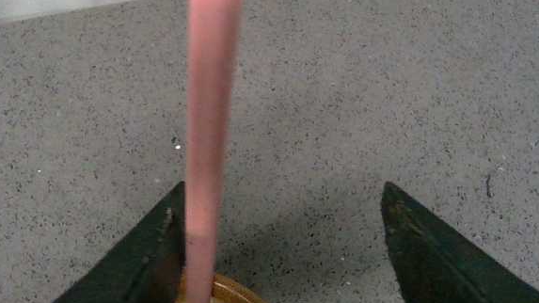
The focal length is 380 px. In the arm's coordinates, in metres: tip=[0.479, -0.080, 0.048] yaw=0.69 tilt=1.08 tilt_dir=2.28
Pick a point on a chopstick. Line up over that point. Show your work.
Chopstick: pixel (216, 65)
Where the gripper would land: (263, 272)
Error right in the image ~ -0.012 m
Error up in the image ~ -0.002 m
Image right, in the arm's axes = (cos(yaw), sin(yaw)) = (cos(0.69), sin(0.69)) = (0.771, 0.637)
Image up, in the arm's axes = (-sin(yaw), cos(yaw)) = (-0.637, 0.771)
Move = error right * image right + error up * image up = -0.012 * (0.771, 0.637) + (-0.002) * (-0.637, 0.771) = (-0.008, -0.009) m
Target = tip + move = (0.479, -0.080) + (-0.008, -0.009) = (0.471, -0.089) m
Length of the move = sqrt((-0.008)**2 + (-0.009)**2) = 0.012 m
Lined up already (within 0.02 m)? 0.012 < 0.02, so yes
